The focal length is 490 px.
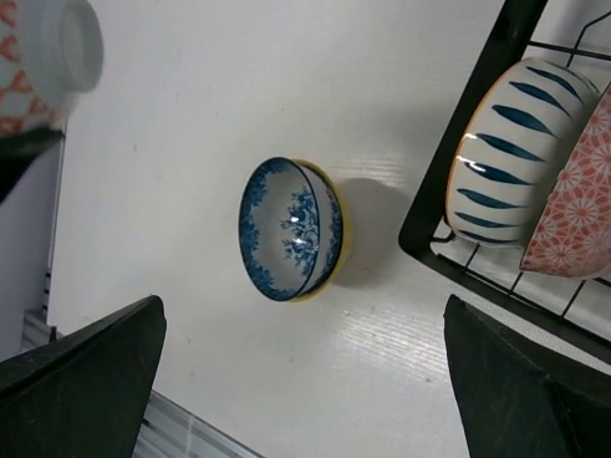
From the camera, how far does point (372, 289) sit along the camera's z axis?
424 millimetres

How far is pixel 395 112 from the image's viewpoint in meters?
0.420

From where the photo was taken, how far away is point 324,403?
0.450m

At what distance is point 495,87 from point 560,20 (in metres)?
0.136

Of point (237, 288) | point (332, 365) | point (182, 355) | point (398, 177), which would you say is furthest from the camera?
point (182, 355)

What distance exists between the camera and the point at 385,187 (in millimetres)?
422

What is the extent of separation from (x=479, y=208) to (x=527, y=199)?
0.024m

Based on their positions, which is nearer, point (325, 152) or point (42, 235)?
point (325, 152)

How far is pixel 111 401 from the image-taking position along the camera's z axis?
0.369 ft

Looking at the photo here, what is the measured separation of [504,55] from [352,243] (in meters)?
0.198

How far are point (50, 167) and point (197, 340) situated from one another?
51.4cm

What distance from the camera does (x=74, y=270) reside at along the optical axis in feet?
2.603

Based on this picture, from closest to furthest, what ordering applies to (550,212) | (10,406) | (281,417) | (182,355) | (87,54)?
(10,406), (550,212), (87,54), (281,417), (182,355)

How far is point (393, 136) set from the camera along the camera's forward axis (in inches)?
16.53

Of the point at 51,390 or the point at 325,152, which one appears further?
the point at 325,152

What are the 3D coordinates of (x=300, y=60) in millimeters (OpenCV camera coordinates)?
(-5, -168, 495)

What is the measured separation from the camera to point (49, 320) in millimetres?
846

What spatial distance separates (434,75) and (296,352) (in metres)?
0.282

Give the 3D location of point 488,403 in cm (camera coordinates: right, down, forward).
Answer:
(4.1, 3.9, 10.6)

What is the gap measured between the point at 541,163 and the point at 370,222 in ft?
0.669

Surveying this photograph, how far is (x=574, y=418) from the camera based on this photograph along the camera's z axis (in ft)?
0.229

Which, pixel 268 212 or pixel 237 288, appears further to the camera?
pixel 237 288

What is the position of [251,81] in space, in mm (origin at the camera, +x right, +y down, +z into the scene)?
(-58, -160, 540)
